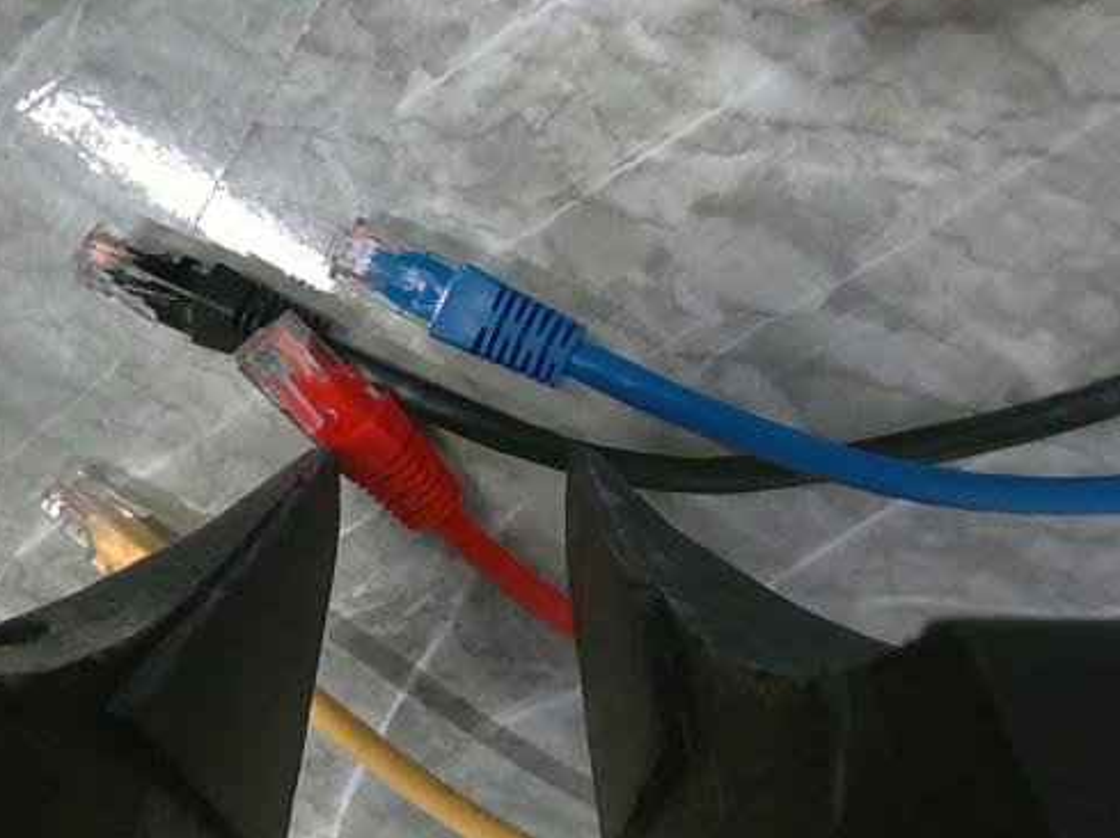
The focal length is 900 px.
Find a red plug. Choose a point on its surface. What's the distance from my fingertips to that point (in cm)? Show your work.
Where the fingertips would meet: pixel (448, 471), depth ≈ 14.9 cm
Red plug: pixel (383, 454), depth ≈ 14.7 cm
Ahead = object depth - fingertip depth = 14.7 - 14.9 = -0.2 cm
Right of the fingertips ≈ -1.0 cm
Down from the fingertips ≈ -0.3 cm
Distance = √(ahead² + right² + down²) = √((-0.2)² + (-1.0)² + (-0.3)²) = 1.1 cm
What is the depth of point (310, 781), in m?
0.183
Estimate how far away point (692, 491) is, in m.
0.157
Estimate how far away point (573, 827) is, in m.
0.179
